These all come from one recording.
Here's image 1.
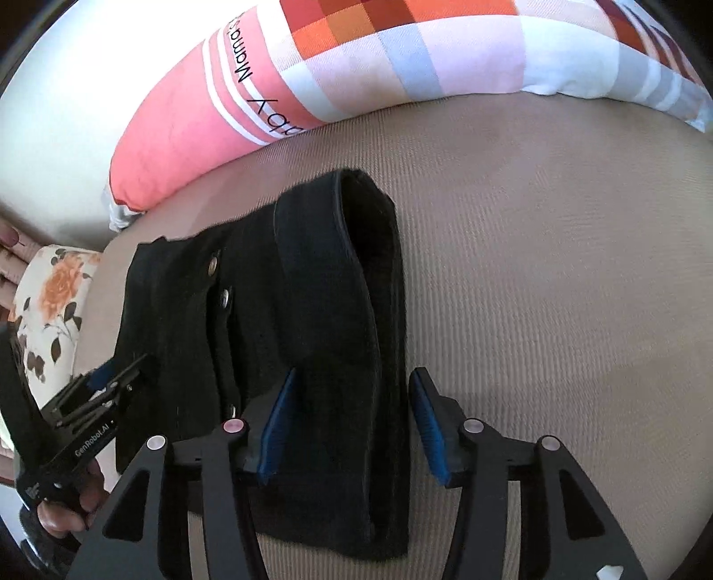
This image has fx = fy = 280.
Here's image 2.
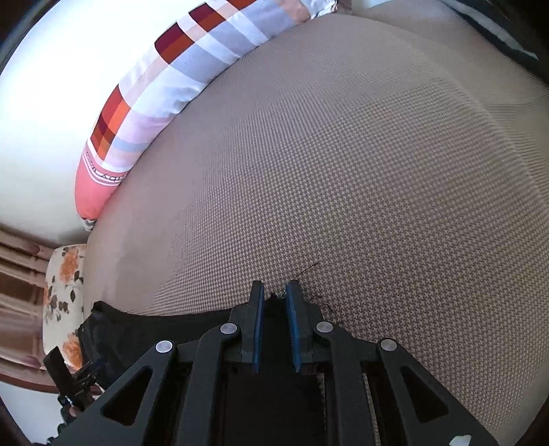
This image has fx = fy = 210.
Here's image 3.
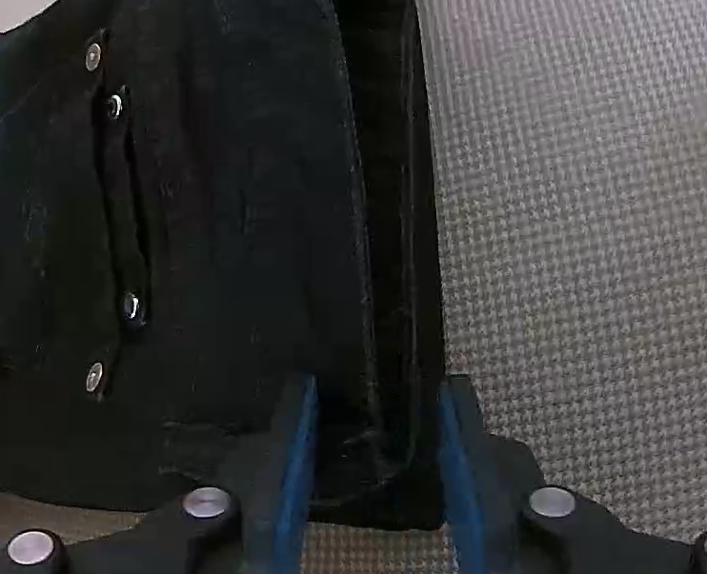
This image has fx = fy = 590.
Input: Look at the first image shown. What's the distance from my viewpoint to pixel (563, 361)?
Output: Approximately 3.9in.
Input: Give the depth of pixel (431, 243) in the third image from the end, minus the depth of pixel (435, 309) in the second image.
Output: 2.6in.
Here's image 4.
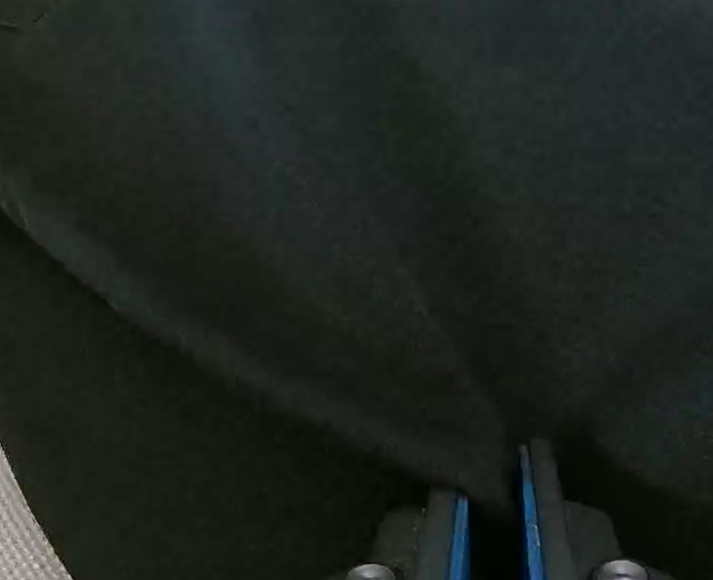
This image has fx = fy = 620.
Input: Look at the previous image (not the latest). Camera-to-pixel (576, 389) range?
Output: Approximately 5.3in.
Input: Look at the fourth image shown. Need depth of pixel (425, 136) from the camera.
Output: Approximately 5.9in.
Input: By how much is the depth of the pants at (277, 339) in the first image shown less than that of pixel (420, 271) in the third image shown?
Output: 1.1in.
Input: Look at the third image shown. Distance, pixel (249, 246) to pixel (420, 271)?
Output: Approximately 1.7in.
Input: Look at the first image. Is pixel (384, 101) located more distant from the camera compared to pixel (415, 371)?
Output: Yes.
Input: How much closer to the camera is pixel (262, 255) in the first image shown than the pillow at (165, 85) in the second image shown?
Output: 4.7in.
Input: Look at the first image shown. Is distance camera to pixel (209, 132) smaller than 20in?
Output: Yes.
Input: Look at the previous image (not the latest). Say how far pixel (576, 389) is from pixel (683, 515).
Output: Approximately 1.7in.
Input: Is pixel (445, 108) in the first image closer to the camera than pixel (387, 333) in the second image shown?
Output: No.
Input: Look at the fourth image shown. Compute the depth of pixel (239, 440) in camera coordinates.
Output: Approximately 5.7in.
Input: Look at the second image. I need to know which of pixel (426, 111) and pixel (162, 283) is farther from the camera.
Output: Pixel (162, 283).
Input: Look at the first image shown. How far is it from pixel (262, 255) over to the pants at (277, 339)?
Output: Approximately 1.6in.
